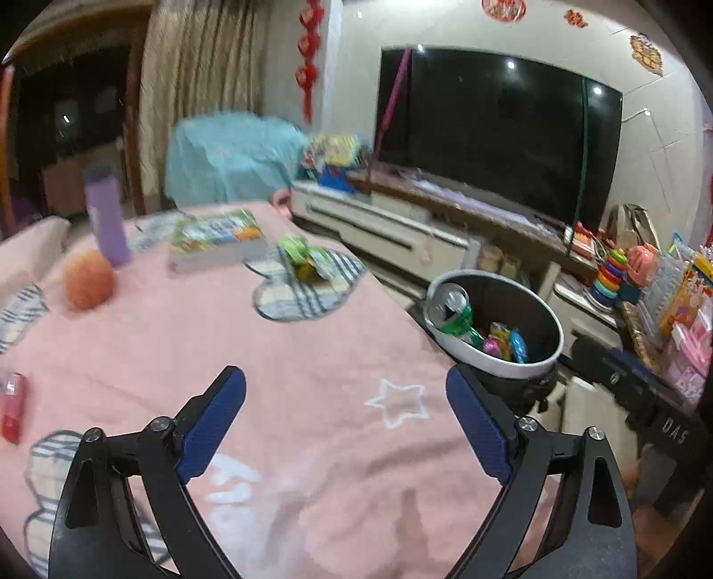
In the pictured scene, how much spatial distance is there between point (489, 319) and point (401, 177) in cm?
116.7

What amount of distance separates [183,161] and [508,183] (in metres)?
2.069

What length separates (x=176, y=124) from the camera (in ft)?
5.427

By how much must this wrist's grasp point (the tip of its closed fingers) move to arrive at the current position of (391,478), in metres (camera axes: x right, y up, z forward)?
(0.037, -0.106, 0.041)

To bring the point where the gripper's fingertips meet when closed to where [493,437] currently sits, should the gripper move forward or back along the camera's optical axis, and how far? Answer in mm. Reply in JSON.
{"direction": "back", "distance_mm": 64}

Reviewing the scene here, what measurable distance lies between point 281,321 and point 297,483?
0.620ft

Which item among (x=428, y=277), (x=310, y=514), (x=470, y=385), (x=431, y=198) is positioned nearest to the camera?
(x=470, y=385)

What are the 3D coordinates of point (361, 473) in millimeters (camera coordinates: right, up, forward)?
(14, -136, 175)

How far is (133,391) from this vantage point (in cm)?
20.2

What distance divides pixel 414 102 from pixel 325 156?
0.657m

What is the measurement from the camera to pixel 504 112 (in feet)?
2.786

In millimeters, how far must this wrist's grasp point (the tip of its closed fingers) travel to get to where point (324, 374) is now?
135

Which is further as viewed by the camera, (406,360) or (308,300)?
(308,300)

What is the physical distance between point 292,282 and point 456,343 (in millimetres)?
234

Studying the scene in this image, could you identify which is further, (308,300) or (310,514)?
(308,300)

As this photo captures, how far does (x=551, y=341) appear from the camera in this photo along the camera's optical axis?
0.293 meters

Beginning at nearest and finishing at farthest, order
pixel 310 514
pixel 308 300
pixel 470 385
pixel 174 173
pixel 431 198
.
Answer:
1. pixel 470 385
2. pixel 310 514
3. pixel 308 300
4. pixel 431 198
5. pixel 174 173

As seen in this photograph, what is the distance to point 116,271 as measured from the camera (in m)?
0.372

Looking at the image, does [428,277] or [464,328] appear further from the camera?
[428,277]

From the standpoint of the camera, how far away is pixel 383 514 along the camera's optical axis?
0.480 ft

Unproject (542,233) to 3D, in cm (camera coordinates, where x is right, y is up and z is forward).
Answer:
(81.6, 24.1, 88.8)

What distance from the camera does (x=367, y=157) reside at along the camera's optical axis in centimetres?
150.5

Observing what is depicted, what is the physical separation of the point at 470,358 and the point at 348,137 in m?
1.529

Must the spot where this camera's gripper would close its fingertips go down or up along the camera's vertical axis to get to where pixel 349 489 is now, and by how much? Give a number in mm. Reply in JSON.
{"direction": "down", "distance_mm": 109}

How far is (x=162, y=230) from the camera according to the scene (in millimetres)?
512

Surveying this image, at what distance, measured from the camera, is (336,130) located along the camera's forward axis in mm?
1716

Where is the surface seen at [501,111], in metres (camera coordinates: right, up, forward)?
(0.690, 0.791, 0.858)
